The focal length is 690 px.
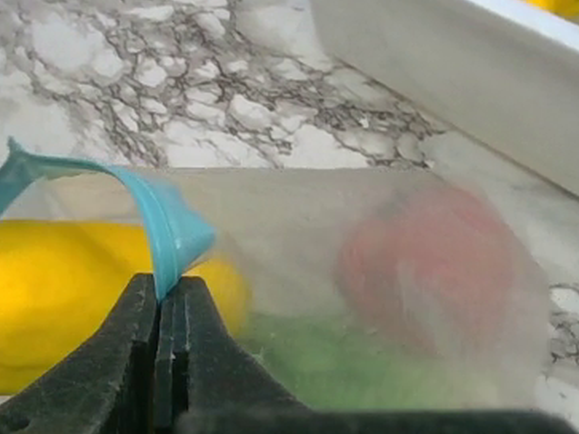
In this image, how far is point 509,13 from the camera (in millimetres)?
337

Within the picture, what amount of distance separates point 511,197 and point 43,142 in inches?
13.22

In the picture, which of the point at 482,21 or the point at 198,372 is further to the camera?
the point at 482,21

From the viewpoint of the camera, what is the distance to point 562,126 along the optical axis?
0.391 meters

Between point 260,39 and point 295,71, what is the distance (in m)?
0.046

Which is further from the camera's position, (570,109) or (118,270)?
(570,109)

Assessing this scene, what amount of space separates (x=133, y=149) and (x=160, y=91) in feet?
0.182

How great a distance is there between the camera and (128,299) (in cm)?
12.2

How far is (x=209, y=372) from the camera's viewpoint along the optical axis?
0.297 ft

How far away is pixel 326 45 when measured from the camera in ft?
1.693

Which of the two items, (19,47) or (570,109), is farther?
(19,47)

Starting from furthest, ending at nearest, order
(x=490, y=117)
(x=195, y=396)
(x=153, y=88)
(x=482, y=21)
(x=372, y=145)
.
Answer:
(x=153, y=88), (x=372, y=145), (x=490, y=117), (x=482, y=21), (x=195, y=396)

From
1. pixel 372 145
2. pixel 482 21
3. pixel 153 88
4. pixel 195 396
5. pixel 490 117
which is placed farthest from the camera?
pixel 153 88

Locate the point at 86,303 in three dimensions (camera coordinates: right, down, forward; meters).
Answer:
(-0.057, 0.024, 0.187)

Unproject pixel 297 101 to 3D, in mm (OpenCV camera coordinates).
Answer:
(4, -85, 510)

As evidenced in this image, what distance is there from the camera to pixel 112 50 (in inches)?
21.91

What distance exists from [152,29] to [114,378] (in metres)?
0.518

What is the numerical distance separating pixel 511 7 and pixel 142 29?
326 millimetres

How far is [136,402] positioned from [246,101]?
17.35 inches

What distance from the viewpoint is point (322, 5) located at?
470mm

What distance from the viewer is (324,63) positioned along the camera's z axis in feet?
1.724

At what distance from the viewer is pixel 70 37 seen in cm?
57.1

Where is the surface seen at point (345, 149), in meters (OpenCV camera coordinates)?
(0.036, -0.046, 0.481)
